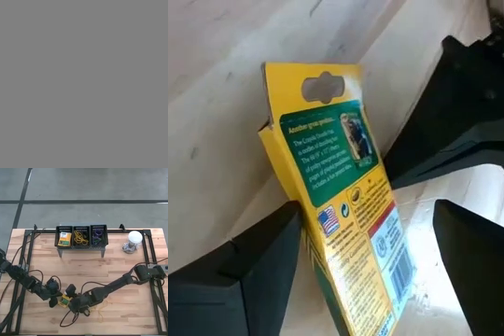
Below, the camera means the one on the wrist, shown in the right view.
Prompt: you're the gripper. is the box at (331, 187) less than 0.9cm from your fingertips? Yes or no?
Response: no

